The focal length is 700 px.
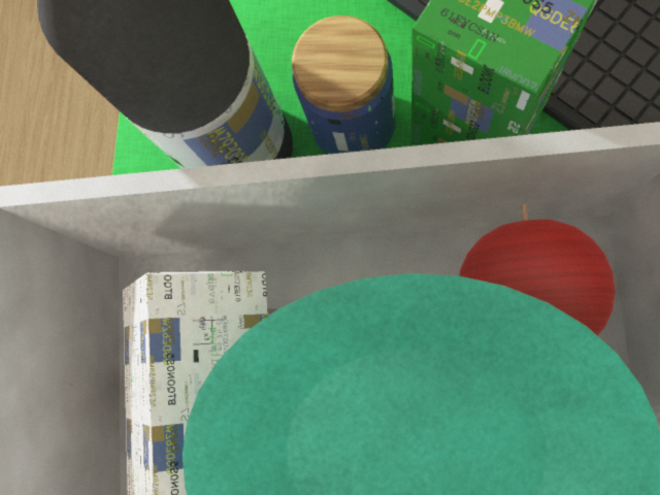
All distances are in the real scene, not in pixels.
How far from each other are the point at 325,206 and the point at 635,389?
0.211 meters

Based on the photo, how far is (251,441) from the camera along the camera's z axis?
34.3cm

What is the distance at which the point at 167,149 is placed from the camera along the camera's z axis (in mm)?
440

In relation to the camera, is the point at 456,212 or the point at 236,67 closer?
the point at 236,67

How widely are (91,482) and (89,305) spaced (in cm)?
12.0

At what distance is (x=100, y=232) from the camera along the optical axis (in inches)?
18.36

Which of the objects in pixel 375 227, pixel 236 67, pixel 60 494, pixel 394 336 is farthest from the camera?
pixel 375 227

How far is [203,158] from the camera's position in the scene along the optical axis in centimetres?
44.9

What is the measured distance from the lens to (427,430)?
13.36 inches

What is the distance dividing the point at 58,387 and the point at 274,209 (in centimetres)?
17.7

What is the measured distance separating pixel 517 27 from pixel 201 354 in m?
0.237

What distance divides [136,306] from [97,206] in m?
0.063

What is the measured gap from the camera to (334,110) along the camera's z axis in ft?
1.466

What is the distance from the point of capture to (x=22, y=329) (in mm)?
405

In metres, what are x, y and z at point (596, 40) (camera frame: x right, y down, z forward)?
(0.202, -0.156, 0.528)

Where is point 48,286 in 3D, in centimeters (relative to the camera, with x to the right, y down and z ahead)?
(-17.7, 2.4, 44.0)

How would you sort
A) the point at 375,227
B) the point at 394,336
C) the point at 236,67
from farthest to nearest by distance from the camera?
the point at 375,227 > the point at 236,67 > the point at 394,336

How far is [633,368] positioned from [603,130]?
8.08 inches

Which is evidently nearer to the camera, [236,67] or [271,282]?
[236,67]

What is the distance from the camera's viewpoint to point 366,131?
1.590ft

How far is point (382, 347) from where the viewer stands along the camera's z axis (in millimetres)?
322

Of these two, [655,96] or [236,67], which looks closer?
[236,67]

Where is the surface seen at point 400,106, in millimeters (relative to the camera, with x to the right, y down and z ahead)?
(56, -112, 554)
